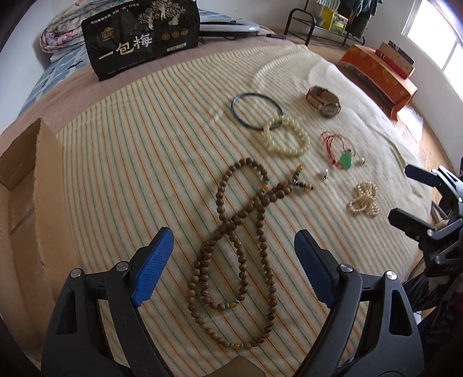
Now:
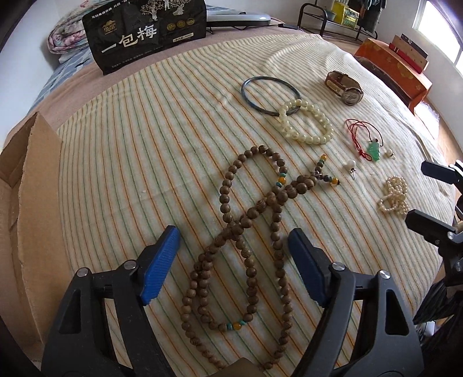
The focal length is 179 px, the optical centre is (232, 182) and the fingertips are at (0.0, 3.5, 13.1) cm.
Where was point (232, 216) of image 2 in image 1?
[226, 215]
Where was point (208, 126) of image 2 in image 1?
[202, 139]
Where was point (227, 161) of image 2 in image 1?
[220, 171]
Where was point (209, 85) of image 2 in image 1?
[202, 100]
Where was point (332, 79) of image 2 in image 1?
[313, 94]
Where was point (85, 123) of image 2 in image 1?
[86, 131]
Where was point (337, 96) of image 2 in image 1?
[316, 110]
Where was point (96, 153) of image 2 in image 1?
[101, 160]
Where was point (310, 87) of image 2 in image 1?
[292, 102]
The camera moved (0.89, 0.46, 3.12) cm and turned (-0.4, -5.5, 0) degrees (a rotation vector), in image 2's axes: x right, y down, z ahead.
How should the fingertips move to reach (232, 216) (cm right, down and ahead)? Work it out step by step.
Match in image 1: (226, 215)
Lens distortion: small
Corrected for the turn = (226, 215) rotated by (0.4, 5.5, 0) degrees = (243, 214)
Shift in x = 243 − 232 = 11 px
Pixels from centre = 243 − 232 = 11 px
Depth = (focal length × move right − pixels from centre × move ahead) ÷ shift = (179 × 0.89 − 11 × 3.12) ÷ 11 = (159.31 − 34.32) ÷ 11 = 124.99 ÷ 11 = 11.4 cm
Right of the camera = (x − centre x) × depth ÷ focal length = (232 − 232) × 11.4 ÷ 179 = 0.0 cm
Down from the camera = (y − centre y) × depth ÷ focal length = (216 − 182) × 11.4 ÷ 179 = 2.2 cm
From the fingertips = (right, down, depth) − fingertips = (0.0, 2.2, 11.4) − (0.0, 3.5, 13.1) = (0.0, -1.3, -1.7) cm
Would closing now pinch that exact spot? maybe
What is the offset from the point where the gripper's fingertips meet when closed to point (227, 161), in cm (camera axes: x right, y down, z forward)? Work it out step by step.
Match in image 1: (220, 171)
Lens distortion: small
Corrected for the turn = (220, 171) rotated by (0.4, 5.5, 0) degrees = (237, 170)
Shift in x = 237 − 227 = 10 px
Pixels from centre = 237 − 232 = 5 px
Depth = (focal length × move right − pixels from centre × move ahead) ÷ shift = (179 × 0.89 − 5 × 3.12) ÷ 10 = (159.31 − 15.6) ÷ 10 = 143.71 ÷ 10 = 14.4 cm
Right of the camera = (x − centre x) × depth ÷ focal length = (227 − 232) × 14.4 ÷ 179 = -0.4 cm
Down from the camera = (y − centre y) × depth ÷ focal length = (161 − 182) × 14.4 ÷ 179 = -1.7 cm
From the fingertips = (right, down, depth) − fingertips = (-0.4, -1.7, 14.4) − (0.0, 3.5, 13.1) = (-0.4, -5.2, 1.3) cm
Would closing now pinch that exact spot? no
